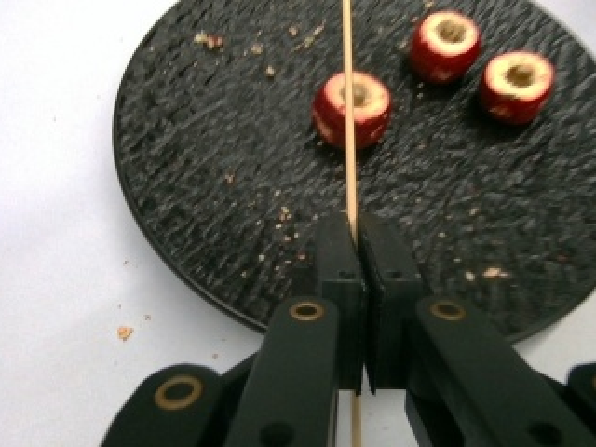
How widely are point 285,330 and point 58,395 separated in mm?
108

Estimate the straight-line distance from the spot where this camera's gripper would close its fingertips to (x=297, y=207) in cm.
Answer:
4.5

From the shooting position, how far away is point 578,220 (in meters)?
0.145

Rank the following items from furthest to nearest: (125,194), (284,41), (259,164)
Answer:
(284,41) → (259,164) → (125,194)

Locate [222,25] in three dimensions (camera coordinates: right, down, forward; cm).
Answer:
(-3.5, -9.3, 19.0)

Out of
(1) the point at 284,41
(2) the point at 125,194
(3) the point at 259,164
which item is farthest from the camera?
(1) the point at 284,41

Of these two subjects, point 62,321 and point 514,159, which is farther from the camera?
point 514,159

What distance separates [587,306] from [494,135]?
0.256 feet

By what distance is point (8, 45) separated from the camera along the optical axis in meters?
0.205

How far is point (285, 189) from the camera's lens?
15.8cm

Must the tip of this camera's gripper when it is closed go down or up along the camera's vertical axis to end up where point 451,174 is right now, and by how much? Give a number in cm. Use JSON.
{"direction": "up", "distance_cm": 2.8}

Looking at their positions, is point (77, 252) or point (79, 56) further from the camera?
point (79, 56)

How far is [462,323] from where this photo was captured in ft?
0.216

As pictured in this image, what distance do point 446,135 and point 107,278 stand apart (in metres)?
0.149

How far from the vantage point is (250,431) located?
49 millimetres

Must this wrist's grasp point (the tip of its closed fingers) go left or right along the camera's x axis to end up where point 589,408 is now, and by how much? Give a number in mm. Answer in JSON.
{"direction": "right", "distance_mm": 27}

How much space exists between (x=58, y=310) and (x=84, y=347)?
0.70 inches

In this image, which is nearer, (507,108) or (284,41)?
(507,108)

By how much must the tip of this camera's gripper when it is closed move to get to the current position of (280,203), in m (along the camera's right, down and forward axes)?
(-0.019, -0.015, 0.041)

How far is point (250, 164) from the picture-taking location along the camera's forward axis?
0.161 meters

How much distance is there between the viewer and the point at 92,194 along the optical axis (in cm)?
16.7

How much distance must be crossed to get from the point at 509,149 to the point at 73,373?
0.186 meters

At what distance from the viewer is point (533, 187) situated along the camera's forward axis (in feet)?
0.516

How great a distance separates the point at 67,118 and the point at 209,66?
0.069 metres

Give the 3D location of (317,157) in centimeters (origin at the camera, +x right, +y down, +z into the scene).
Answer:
(0.8, -2.7, 16.6)

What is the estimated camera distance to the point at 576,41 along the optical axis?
0.598 feet

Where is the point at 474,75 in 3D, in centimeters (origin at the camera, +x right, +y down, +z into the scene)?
(8.4, -7.0, 18.9)
